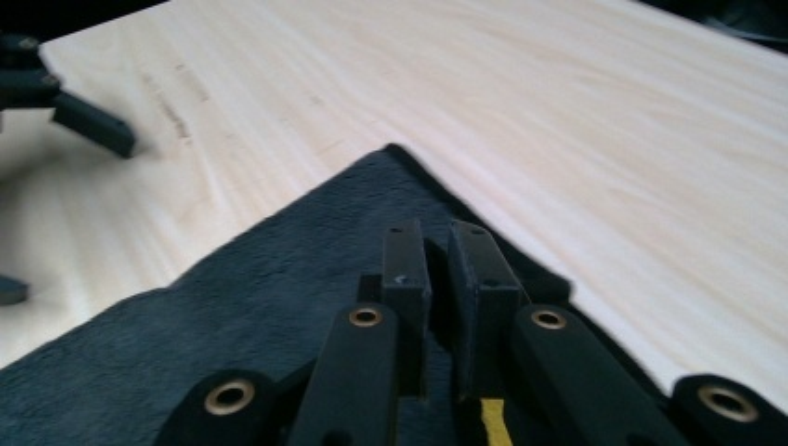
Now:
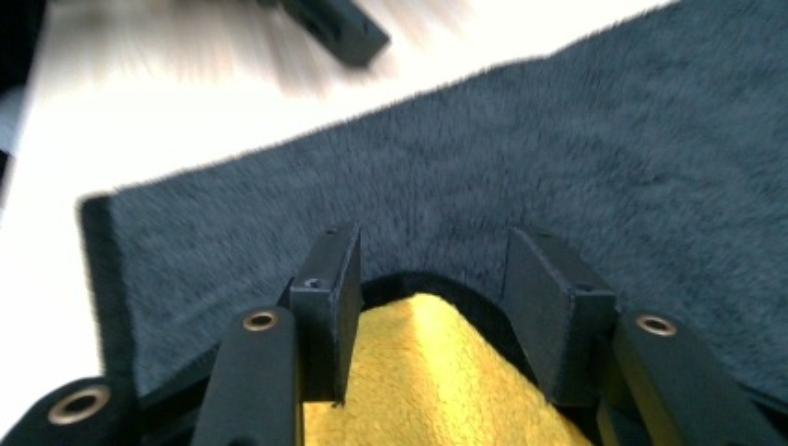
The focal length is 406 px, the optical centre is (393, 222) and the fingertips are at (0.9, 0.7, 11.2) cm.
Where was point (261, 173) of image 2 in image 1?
out of view
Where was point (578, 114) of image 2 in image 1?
[191, 339]
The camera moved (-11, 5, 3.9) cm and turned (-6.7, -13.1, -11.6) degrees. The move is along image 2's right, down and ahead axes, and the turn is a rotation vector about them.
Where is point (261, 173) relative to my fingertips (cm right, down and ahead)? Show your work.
Match in image 1: out of view, so can't triangulate
Depth ~ 14.2 cm
Right of the camera = (x - centre x) * depth / focal length = (261 - 393) * 14.2 / 406 = -4.6 cm
Down from the camera = (y - centre y) * depth / focal length = (173 - 222) * 14.2 / 406 = -1.7 cm
Offset = (right, down, depth) - fingertips = (-4.6, -1.7, 14.2) - (0.9, 0.7, 11.2) = (-5.5, -2.4, 3.0) cm
Between the fingers? no
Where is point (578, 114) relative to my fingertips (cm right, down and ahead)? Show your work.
Match in image 1: (191, 339)
Lens distortion: small
With the camera's turn undone = (191, 339) rotated by (6.7, 13.1, 11.6) degrees = (287, 252)
Parallax in x = 287 - 578 = -291 px
Pixels from centre = 287 - 393 = -106 px
Depth = (focal length * move right - pixels from centre * move ahead) / parallax = (406 * (-11) - (-106) * 3.9) / (-291) = (-4466 - (-413.4)) / (-291) = -4052.6 / (-291) = 13.9 cm
Right of the camera = (x - centre x) * depth / focal length = (578 - 393) * 13.9 / 406 = 6.3 cm
Down from the camera = (y - centre y) * depth / focal length = (114 - 222) * 13.9 / 406 = -3.7 cm
Offset = (right, down, depth) - fingertips = (6.3, -3.7, 13.9) - (0.9, 0.7, 11.2) = (5.4, -4.4, 2.7) cm
Between the fingers? no
